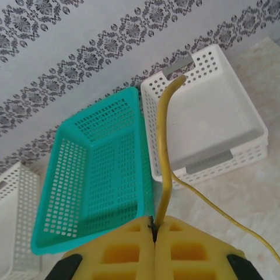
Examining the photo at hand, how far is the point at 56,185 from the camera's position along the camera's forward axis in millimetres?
555

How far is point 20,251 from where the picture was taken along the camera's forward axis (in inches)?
20.75

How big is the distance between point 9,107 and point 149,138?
1.265 feet

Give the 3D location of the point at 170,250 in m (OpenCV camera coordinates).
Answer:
(0.009, 0.033, 0.068)

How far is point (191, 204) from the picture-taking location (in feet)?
1.426

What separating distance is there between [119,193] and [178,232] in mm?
478

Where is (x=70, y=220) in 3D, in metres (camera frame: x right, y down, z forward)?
(-0.160, 0.186, 0.534)

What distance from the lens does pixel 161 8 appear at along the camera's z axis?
481mm

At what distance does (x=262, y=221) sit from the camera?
1.160 feet

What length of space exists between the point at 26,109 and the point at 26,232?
0.312 m

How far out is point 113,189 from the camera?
0.558 m

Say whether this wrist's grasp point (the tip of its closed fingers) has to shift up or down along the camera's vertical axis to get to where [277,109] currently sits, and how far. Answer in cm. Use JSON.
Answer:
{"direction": "up", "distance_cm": 9.7}

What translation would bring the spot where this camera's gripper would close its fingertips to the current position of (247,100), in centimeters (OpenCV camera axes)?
(18.3, -10.7, 30.0)

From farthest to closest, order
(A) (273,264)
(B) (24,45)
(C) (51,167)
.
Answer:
1. (C) (51,167)
2. (B) (24,45)
3. (A) (273,264)

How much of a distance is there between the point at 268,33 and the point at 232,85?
7.47 inches

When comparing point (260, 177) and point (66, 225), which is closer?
point (260, 177)

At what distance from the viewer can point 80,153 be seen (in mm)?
658

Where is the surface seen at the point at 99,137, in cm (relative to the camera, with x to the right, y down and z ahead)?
(-11.7, -0.6, 67.6)

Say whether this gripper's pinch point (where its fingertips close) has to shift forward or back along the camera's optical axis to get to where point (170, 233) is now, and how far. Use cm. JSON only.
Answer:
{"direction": "back", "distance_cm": 1.8}

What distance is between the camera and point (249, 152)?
1.232 feet

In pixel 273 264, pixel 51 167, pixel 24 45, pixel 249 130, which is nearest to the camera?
pixel 273 264

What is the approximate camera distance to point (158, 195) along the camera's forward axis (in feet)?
1.591

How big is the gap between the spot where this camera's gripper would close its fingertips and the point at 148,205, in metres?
0.317

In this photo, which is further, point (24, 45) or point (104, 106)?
point (104, 106)

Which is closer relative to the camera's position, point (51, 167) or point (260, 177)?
point (260, 177)

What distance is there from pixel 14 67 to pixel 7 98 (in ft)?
0.302

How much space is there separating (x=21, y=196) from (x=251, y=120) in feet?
1.977
